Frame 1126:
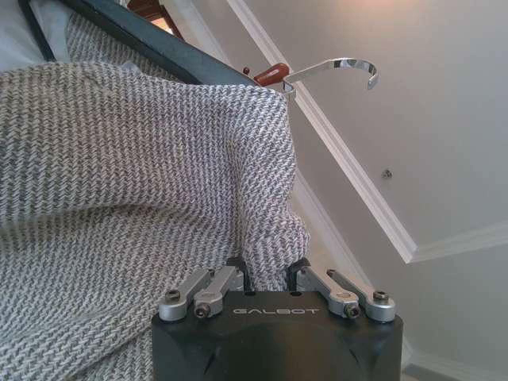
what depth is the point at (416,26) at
About 1.7 metres.

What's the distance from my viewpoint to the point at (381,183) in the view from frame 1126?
About 2.7 metres.

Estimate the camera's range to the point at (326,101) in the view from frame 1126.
About 2.9 metres.

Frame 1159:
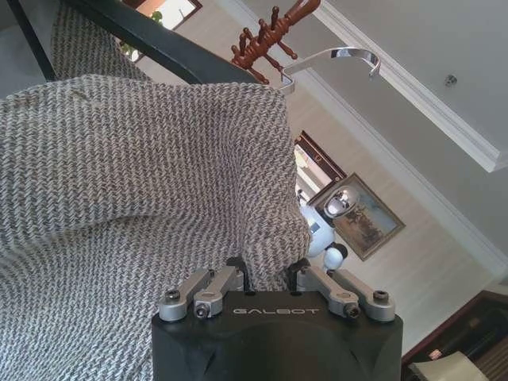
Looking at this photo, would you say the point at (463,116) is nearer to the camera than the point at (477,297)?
Yep.

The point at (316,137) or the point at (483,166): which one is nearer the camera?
The point at (483,166).

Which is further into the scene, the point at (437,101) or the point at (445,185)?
The point at (445,185).

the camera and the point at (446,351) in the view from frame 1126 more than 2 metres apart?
Yep.

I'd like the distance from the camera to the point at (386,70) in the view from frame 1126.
About 2.1 metres.

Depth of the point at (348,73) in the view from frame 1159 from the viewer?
About 3.1 metres.

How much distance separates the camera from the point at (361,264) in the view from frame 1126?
About 3.6 metres.

